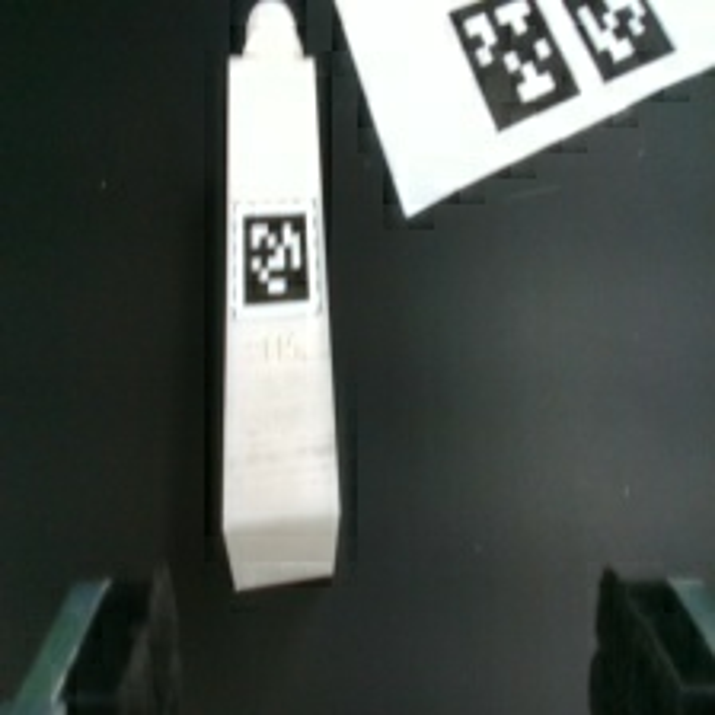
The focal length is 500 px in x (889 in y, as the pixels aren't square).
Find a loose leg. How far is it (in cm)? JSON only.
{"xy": [279, 320], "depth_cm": 15.4}
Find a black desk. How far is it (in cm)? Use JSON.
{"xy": [480, 448], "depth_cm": 18.1}
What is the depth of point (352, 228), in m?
0.205
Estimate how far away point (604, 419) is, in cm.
18.8
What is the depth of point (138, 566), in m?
0.159
